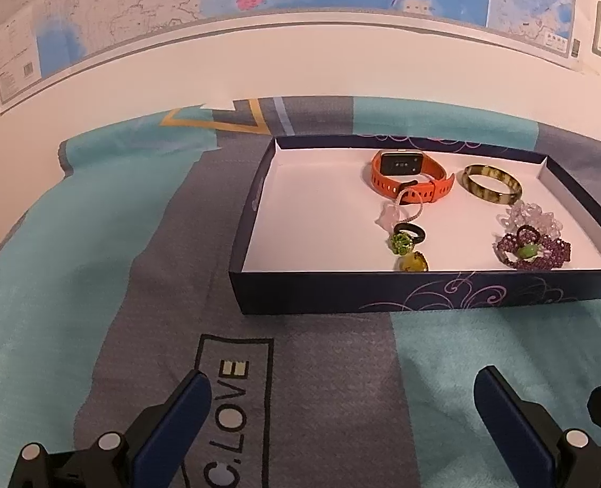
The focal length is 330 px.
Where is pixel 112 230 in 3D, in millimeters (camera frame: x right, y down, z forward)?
(-165, -16, 253)

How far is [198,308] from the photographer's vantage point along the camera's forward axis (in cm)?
18.0

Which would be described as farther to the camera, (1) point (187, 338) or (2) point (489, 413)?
(1) point (187, 338)

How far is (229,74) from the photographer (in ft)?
1.182

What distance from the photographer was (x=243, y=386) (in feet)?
0.467

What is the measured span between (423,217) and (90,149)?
1.468ft

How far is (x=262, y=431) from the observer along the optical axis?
124 mm

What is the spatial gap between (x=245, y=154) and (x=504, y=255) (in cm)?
26.4

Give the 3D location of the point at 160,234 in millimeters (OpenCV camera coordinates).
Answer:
(-110, -9, 239)

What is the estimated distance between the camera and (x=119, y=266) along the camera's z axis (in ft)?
0.701

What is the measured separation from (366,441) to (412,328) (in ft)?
0.217

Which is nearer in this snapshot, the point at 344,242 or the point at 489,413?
the point at 489,413

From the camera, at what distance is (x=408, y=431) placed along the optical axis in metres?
0.118

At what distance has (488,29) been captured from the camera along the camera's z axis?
28.6 cm

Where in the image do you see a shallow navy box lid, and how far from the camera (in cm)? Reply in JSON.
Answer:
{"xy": [445, 292], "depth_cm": 15.8}

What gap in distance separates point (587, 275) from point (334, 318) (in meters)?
0.161

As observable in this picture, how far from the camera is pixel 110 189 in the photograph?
319mm

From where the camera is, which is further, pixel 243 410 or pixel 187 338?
pixel 187 338
